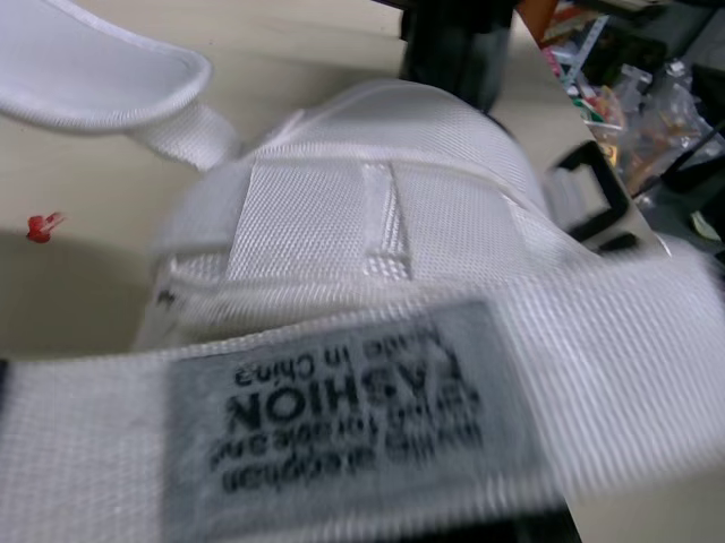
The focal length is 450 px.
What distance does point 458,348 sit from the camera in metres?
0.065

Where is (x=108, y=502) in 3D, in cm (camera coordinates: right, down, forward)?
(-3.6, 3.2, 6.1)

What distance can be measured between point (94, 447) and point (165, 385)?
0.040 ft

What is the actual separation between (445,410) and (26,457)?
58 millimetres

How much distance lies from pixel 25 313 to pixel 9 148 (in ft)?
0.262

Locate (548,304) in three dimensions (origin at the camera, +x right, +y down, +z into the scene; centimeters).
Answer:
(2.9, 0.5, 6.9)

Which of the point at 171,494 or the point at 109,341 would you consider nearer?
the point at 171,494

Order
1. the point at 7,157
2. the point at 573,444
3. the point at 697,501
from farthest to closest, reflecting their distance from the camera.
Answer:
the point at 7,157 > the point at 697,501 > the point at 573,444

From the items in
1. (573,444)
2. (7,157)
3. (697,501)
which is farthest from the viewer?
(7,157)

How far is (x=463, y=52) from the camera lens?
148 mm

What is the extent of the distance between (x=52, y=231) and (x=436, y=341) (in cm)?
15.1

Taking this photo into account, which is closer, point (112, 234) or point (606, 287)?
point (606, 287)

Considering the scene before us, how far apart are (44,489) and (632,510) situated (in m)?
0.131

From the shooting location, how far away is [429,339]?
0.214 feet

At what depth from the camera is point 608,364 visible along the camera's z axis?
6.4cm

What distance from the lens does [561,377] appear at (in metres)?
0.063

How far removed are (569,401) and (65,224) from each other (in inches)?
6.64

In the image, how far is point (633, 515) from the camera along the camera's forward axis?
114 millimetres

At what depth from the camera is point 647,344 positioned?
64 mm

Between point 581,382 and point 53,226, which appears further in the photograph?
point 53,226

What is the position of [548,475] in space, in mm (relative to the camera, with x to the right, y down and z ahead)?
(24, 27, 57)

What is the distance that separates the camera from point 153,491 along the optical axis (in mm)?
60

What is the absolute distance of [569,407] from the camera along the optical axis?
61mm
